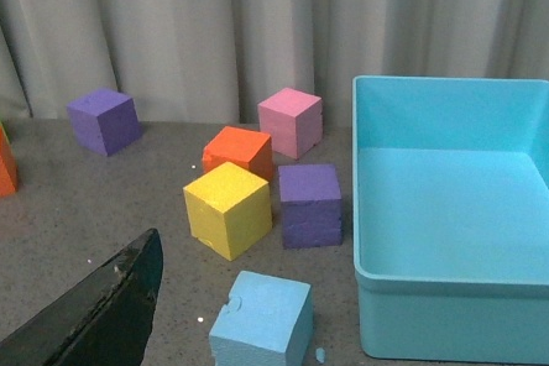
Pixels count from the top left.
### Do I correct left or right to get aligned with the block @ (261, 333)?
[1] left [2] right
[1] left

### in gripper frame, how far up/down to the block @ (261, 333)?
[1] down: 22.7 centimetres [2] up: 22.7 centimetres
[1] down: 22.7 centimetres

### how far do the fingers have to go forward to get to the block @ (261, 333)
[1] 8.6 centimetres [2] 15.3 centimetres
[2] 15.3 centimetres

